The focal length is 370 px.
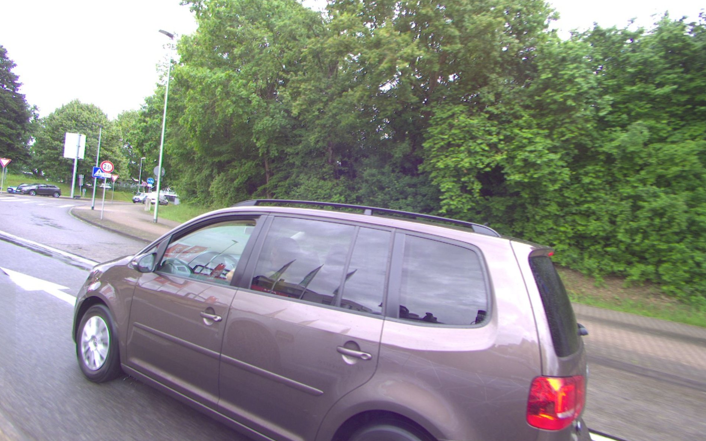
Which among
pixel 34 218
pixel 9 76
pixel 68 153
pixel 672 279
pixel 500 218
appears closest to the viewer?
pixel 672 279

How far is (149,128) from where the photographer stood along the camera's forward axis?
3698cm

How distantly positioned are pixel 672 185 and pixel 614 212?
1794 mm

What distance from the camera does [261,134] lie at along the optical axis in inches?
776

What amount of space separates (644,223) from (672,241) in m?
0.98

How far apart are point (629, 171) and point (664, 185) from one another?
1.23 m

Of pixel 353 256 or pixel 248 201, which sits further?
pixel 248 201

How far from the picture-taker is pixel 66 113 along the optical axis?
191 ft

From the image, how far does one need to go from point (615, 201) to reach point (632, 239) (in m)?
1.30

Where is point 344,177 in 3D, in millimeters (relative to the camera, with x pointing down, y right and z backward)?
(-2501, -540, -22527)

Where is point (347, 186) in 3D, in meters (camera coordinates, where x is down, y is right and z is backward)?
(-1.80, -0.31, -20.21)

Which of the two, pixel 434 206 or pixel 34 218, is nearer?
pixel 434 206

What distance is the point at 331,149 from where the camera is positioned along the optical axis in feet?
68.8

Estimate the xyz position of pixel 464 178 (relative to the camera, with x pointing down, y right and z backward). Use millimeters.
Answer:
(-1382, 3837, -12831)

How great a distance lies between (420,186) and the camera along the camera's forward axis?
629 inches

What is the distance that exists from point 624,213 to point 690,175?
2115 millimetres

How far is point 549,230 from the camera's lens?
13.3m

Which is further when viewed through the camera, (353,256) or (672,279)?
(672,279)

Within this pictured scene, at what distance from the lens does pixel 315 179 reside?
21.1 metres

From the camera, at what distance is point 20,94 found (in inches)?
2305

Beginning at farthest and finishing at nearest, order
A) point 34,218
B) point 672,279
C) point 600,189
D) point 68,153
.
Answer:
point 68,153 > point 34,218 > point 600,189 > point 672,279

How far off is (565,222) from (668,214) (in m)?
2.77

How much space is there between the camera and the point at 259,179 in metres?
24.3
